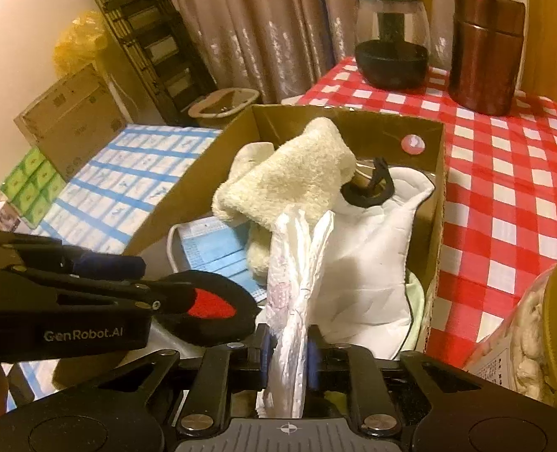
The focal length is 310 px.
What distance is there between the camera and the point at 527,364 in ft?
0.28

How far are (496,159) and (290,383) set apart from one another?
0.36 meters

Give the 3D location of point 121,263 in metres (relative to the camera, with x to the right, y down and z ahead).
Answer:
(-0.108, 0.024, 0.194)

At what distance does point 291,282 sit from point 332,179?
0.12 m

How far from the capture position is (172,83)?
6.106ft

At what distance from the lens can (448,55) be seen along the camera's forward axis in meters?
1.08

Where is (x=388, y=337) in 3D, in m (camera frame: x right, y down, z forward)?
(0.068, 0.067, 0.174)

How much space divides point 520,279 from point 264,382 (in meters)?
0.24

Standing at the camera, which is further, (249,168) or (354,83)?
(354,83)

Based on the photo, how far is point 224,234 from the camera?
27.2 cm

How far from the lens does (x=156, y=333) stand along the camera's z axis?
199 mm

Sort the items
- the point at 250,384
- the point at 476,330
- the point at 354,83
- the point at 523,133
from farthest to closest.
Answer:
1. the point at 354,83
2. the point at 523,133
3. the point at 476,330
4. the point at 250,384

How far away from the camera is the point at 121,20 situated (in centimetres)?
140.6

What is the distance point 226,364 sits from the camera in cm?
7.9

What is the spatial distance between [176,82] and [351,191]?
79.79 inches

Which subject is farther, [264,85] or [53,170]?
[264,85]

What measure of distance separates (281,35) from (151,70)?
2.719 ft

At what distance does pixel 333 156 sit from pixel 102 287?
187mm

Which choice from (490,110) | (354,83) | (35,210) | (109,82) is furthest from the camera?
(109,82)

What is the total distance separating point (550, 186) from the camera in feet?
0.85

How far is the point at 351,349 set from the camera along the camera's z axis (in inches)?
3.53

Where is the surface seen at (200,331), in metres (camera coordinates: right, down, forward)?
(-0.051, 0.068, 0.192)
